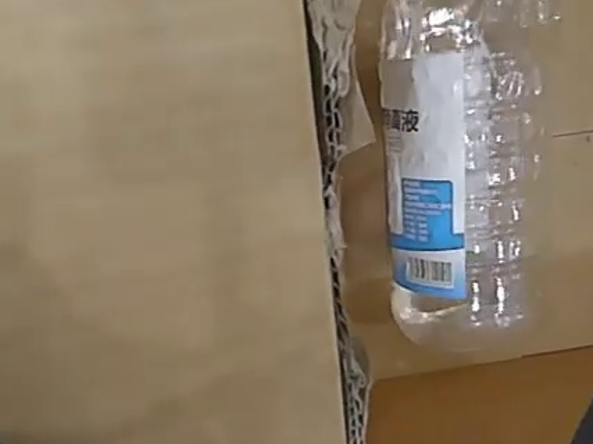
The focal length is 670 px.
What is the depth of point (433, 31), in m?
0.240
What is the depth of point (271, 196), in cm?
14.1
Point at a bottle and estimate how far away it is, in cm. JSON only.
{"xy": [470, 18], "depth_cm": 23.7}
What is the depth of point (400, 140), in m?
0.255
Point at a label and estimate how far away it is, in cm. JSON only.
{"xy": [427, 90], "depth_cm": 24.4}
